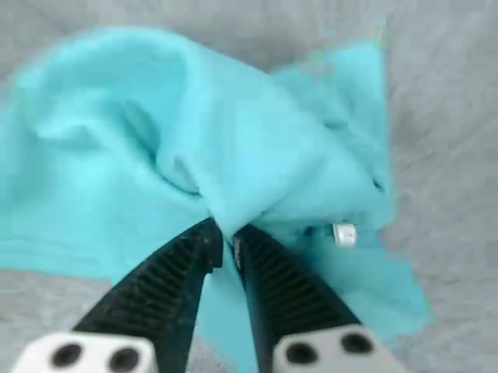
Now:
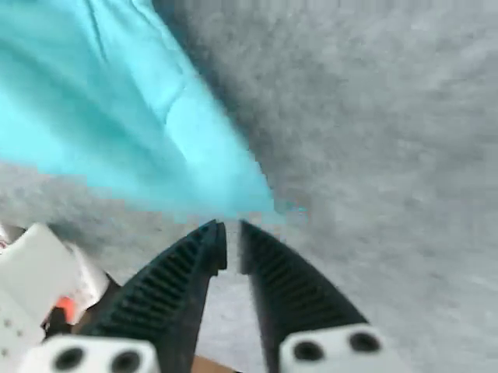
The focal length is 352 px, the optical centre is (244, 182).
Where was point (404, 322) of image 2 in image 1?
out of view
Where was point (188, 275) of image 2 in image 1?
on the gripper
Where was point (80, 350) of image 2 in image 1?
on the gripper
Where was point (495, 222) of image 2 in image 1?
out of view
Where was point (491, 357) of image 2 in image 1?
out of view
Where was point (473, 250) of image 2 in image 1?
out of view
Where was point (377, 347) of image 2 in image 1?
on the gripper
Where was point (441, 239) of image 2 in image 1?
out of view
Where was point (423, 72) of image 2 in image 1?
[440, 333]
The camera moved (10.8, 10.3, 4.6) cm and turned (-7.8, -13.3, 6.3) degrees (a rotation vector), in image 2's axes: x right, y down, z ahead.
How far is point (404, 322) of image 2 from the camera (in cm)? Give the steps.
Same point in image 1: out of view, so can't triangulate
Depth by eye ≈ 24.2 cm
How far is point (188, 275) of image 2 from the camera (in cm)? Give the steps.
Same point in image 1: it moves with the camera, so can't triangulate
Depth by eye ≈ 10.2 cm
